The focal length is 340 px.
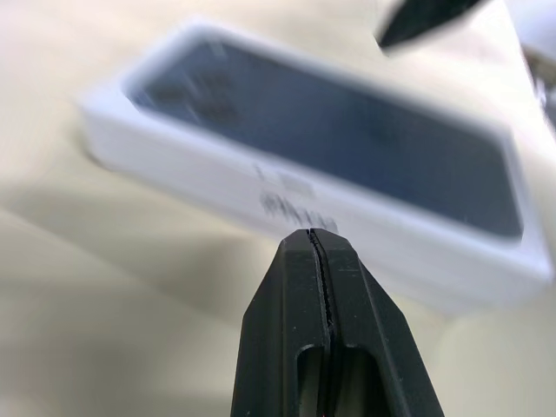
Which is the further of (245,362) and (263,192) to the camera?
(263,192)

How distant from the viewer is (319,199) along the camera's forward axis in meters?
0.110

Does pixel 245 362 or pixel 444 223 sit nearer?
pixel 245 362

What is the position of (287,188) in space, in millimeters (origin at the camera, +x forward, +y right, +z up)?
(112, 3, 7)

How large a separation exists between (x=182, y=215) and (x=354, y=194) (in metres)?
0.065

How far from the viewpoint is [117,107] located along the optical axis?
0.117 metres

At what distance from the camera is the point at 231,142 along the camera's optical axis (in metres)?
0.115

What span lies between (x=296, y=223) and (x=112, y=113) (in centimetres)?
7.3

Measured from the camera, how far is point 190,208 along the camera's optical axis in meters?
0.133

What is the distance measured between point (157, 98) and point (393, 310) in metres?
0.105

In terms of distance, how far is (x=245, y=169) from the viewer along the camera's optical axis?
0.112m

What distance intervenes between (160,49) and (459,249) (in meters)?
0.137

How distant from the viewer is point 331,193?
0.109 metres

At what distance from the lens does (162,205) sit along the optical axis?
0.132 m

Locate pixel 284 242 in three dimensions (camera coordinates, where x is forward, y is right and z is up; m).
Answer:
(0.082, 0.002, -0.008)

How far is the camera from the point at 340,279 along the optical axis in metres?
0.068

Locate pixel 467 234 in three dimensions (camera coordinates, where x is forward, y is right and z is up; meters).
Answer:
(0.108, 0.060, -0.008)

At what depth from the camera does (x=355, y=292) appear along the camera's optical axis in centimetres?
6.6

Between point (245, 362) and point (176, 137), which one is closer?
point (245, 362)

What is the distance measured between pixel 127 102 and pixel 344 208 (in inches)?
3.27
